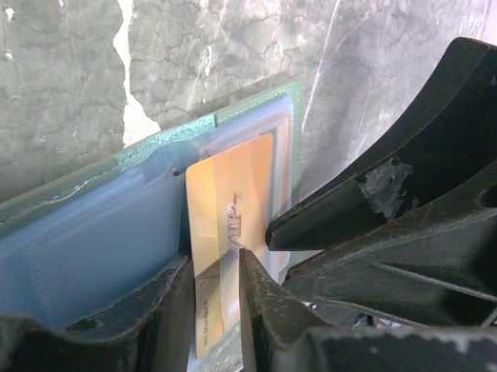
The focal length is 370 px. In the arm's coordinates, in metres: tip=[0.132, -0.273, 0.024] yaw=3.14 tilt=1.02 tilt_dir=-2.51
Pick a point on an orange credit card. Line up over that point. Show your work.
Orange credit card: at (232, 193)
Where the gripper would land: (218, 255)
Error right in the picture ≈ 0.008 m
Error up in the picture ≈ 0.024 m
Picture right, in the arm's axes = (cos(yaw), sin(yaw)) = (cos(3.14), sin(3.14)) = (-1.000, 0.002)
Picture up, in the arm's axes = (-sin(yaw), cos(yaw)) = (-0.002, -1.000)
Move = error right × picture right + error up × picture up = 0.008 × (-1.000, 0.002) + 0.024 × (-0.002, -1.000) = (-0.008, -0.024) m
New position = tip + move = (0.132, -0.273) + (-0.008, -0.024) = (0.124, -0.297) m
Length of the move = √((-0.008)² + (-0.024)²) = 0.025 m
Lined up already (within 0.02 m)? 0.025 ≥ 0.02, so no
